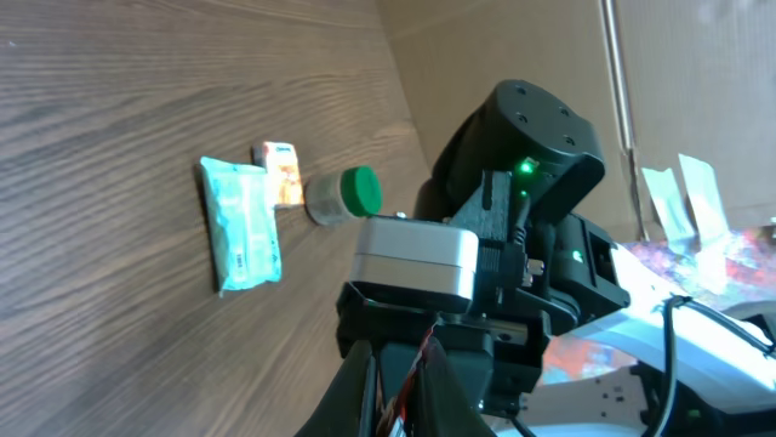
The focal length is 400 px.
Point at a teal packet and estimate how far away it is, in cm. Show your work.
Position in the image: (240, 211)
Edges: (233, 164), (251, 287)
Size in the image = √((251 − 233)² + (287 − 164)²) = 124 px
Actual size ≈ 12.4 cm
Distance from the camera = focal length × actual size ÷ size in the image = 400 × 12.4 ÷ 124 = 40.0 cm
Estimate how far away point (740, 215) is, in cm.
89.8
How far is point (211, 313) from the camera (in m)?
0.367
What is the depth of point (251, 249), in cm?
39.8
